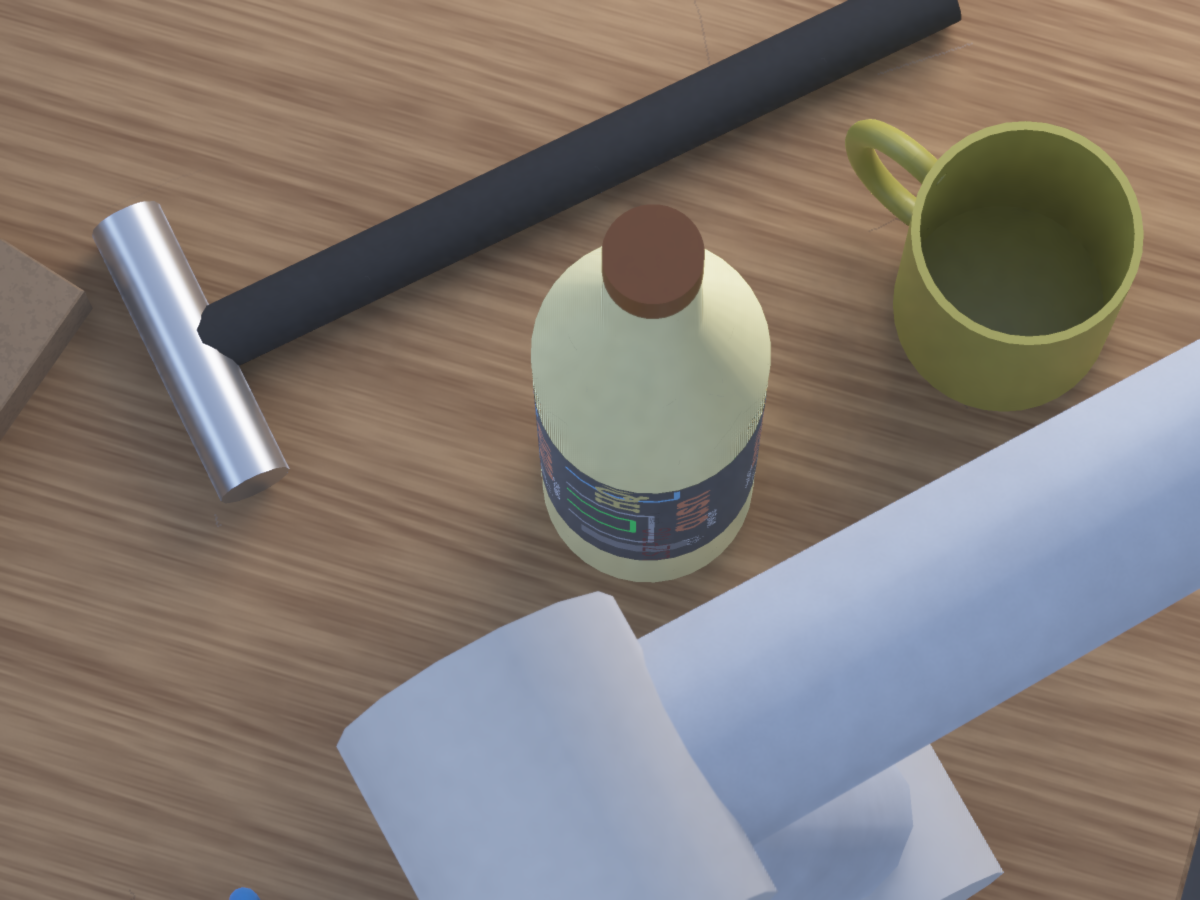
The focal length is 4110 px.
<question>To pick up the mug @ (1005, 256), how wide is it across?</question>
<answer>Something like 0.09m.</answer>
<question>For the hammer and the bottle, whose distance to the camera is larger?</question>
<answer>Probably the hammer.</answer>
